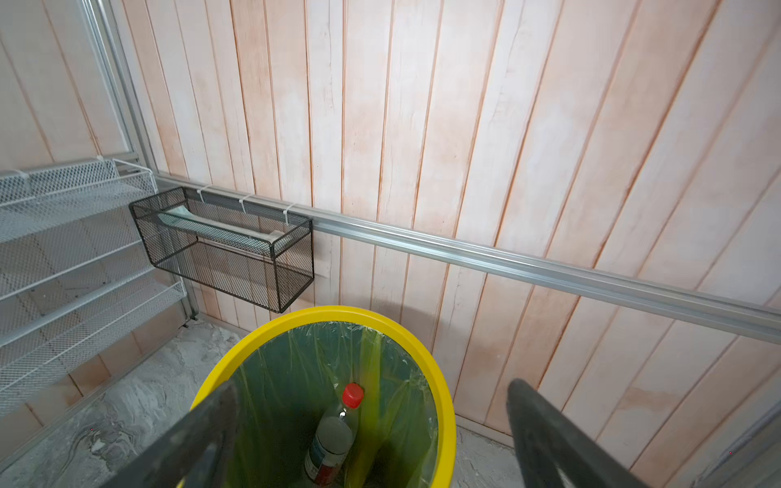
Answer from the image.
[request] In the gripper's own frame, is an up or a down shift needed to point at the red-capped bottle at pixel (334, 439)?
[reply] Down
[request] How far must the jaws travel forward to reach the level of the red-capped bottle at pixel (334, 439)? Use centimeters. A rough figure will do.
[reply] 17 centimeters
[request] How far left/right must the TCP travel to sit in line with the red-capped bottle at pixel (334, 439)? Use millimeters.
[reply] Left 52 millimeters
